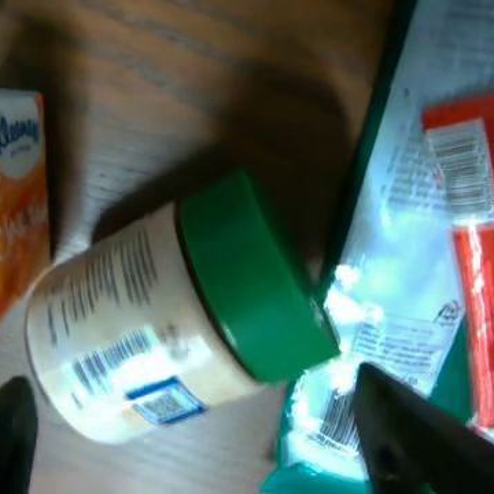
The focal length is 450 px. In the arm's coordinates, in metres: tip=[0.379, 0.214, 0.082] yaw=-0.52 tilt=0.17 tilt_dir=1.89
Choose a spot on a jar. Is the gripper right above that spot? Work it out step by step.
Jar: pixel (177, 320)
Going straight down, the gripper lands at: (194, 350)
Offset right in the picture ≈ -0.004 m
Offset up in the picture ≈ 0.008 m
Picture right, in the arm's axes = (cos(yaw), sin(yaw)) = (cos(-0.52), sin(-0.52)) = (0.868, -0.497)
Picture up, in the arm's axes = (-sin(yaw), cos(yaw)) = (0.497, 0.868)
Move = offset right * picture right + offset up * picture up = -0.004 * (0.868, -0.497) + 0.008 * (0.497, 0.868) = (0.001, 0.009) m
Target = tip + move = (0.379, 0.214) + (0.001, 0.009) = (0.380, 0.223) m
Distance to move = sqrt(0.001^2 + 0.009^2) = 0.009 m
Lined up (within 0.02 m)? 0.009 < 0.02, so yes
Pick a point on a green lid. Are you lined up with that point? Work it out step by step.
Green lid: pixel (253, 279)
Going straight down, the gripper lands at: (194, 350)
Offset right in the picture ≈ 0.014 m
Offset up in the picture ≈ 0.020 m
Picture right, in the arm's axes = (cos(yaw), sin(yaw)) = (cos(-0.52), sin(-0.52)) = (0.868, -0.497)
Picture up, in the arm's axes = (-sin(yaw), cos(yaw)) = (0.497, 0.868)
Move = offset right * picture right + offset up * picture up = 0.014 * (0.868, -0.497) + 0.020 * (0.497, 0.868) = (0.022, 0.010) m
Target = tip + move = (0.379, 0.214) + (0.022, 0.010) = (0.401, 0.224) m
Distance to move = sqrt(0.022^2 + 0.010^2) = 0.024 m
Lined up (within 0.02 m)? 0.024 >= 0.02, so no
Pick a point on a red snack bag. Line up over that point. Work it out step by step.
Red snack bag: pixel (485, 137)
Going straight down, the gripper lands at: (194, 350)
Offset right in the picture ≈ 0.083 m
Offset up in the picture ≈ 0.052 m
Picture right, in the arm's axes = (cos(yaw), sin(yaw)) = (cos(-0.52), sin(-0.52)) = (0.868, -0.497)
Picture up, in the arm's axes = (-sin(yaw), cos(yaw)) = (0.497, 0.868)
Move = offset right * picture right + offset up * picture up = 0.083 * (0.868, -0.497) + 0.052 * (0.497, 0.868) = (0.098, 0.004) m
Target = tip + move = (0.379, 0.214) + (0.098, 0.004) = (0.477, 0.218) m
Distance to move = sqrt(0.098^2 + 0.004^2) = 0.098 m
Lined up before the move (within 0.02 m)? 0.098 >= 0.02, so no
